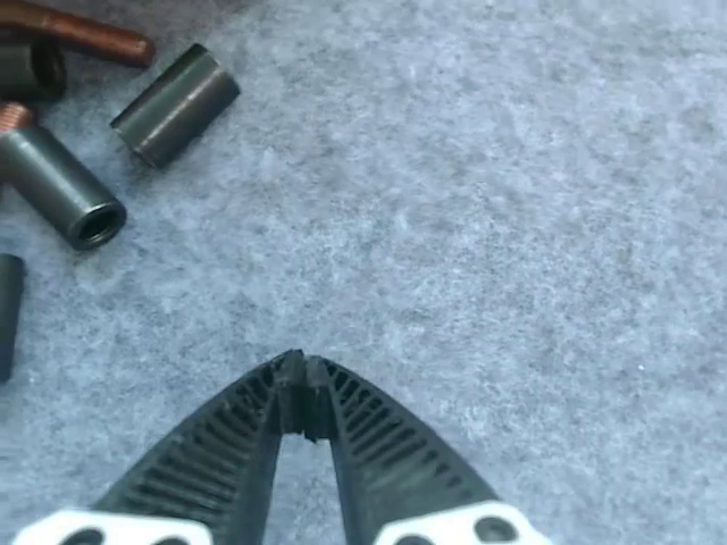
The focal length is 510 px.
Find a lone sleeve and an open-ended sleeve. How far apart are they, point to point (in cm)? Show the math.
Lone sleeve: at (176, 105), depth ≈ 14.1 cm
Open-ended sleeve: at (57, 187), depth ≈ 13.8 cm
Difference across the image ≈ 3.9 cm
Depth difference = 14.1 - 13.8 = 0.3 cm
Total distance = √(difference across the image² + depth difference²) = √(3.9² + 0.3²) = 3.9 cm
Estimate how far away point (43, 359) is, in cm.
14.3
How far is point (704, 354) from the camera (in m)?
0.142
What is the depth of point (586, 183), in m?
0.151
